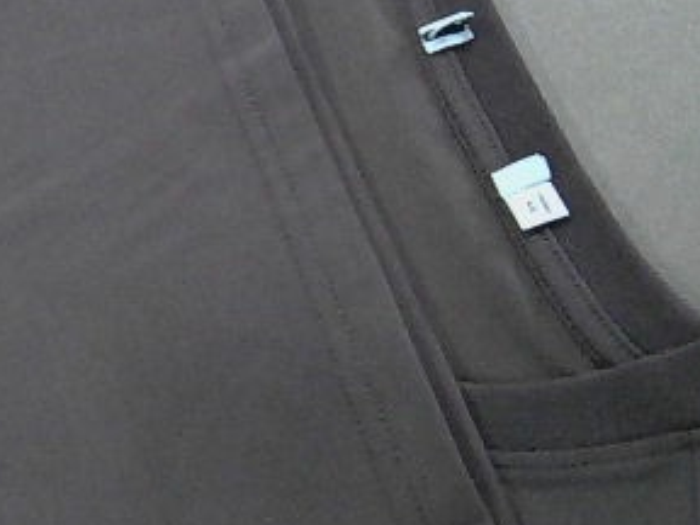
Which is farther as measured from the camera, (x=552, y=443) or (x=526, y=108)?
(x=526, y=108)

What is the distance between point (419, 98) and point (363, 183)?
0.091 feet

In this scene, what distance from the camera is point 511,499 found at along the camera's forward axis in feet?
0.871

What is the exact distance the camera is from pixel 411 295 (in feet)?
0.952

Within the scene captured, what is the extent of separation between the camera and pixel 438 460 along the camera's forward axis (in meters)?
0.272

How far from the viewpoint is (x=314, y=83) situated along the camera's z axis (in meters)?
0.322

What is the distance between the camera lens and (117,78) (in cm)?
34.6

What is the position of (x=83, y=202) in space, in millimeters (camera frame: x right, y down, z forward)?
(-80, -18, 334)

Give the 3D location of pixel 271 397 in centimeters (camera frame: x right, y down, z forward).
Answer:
(-2.1, 3.5, 29.3)

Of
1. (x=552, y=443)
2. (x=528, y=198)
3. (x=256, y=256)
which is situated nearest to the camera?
(x=552, y=443)

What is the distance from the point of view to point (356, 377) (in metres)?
0.287

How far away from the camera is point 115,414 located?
1.002 ft

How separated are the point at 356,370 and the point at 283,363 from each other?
0.020 meters

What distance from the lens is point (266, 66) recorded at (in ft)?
1.079

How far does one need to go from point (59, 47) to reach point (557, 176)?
0.551ft

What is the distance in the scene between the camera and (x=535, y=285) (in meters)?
0.281

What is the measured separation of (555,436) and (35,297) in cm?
15.6

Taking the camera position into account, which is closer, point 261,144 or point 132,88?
point 261,144

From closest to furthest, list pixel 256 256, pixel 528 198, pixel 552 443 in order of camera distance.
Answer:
1. pixel 552 443
2. pixel 528 198
3. pixel 256 256

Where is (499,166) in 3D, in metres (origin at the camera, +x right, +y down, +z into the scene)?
(0.038, -0.024, 0.294)

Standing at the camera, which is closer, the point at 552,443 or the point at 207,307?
the point at 552,443

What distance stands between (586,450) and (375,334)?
0.059m
